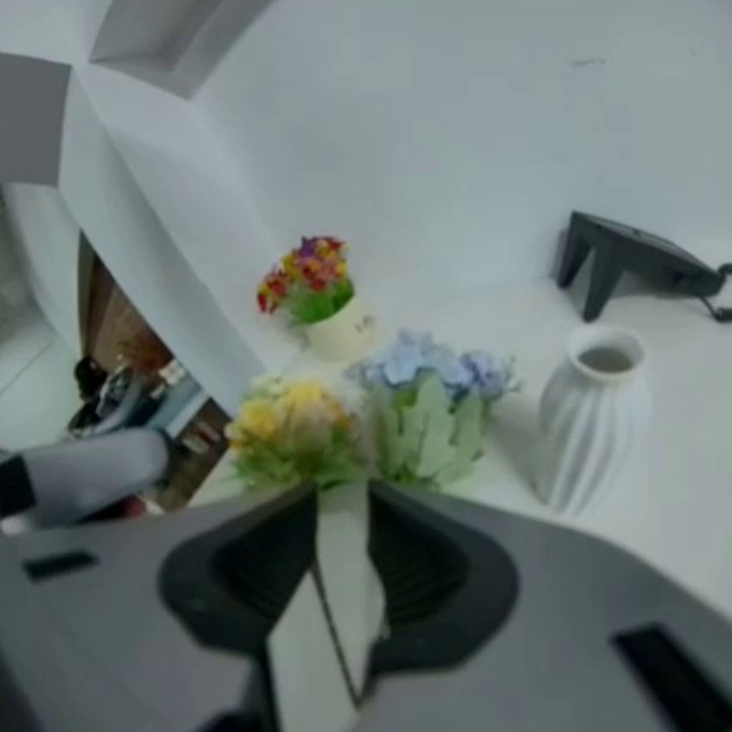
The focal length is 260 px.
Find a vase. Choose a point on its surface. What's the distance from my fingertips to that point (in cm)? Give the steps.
Where the fingertips would meet: at (319, 476), depth ≈ 10.7 cm
Vase: at (336, 338), depth ≈ 40.6 cm
Ahead = object depth - fingertip depth = 40.6 - 10.7 = 29.9 cm
Right of the fingertips ≈ 1.0 cm
Down from the fingertips ≈ -8.0 cm
Distance = sqrt(ahead^2 + right^2 + down^2) = sqrt(29.9^2 + 1.0^2 + (-8.0)^2) = 31.0 cm
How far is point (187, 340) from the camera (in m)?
0.570
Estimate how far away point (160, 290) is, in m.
0.477
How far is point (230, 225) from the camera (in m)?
0.424
